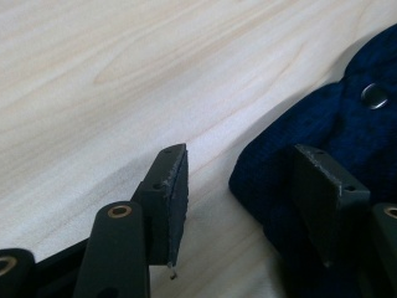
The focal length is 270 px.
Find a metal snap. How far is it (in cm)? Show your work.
Location: (373, 96)
Edges: (364, 88), (383, 106)
Span in the image = √((383 - 364)² + (106 - 88)²) = 26 px
Actual span ≈ 1.2 cm
Depth = focal length × actual span / span in the image = 270 × 1.2 / 26 = 12.5 cm
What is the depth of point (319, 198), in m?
0.08
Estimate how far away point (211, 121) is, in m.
0.13
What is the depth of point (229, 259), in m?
0.11
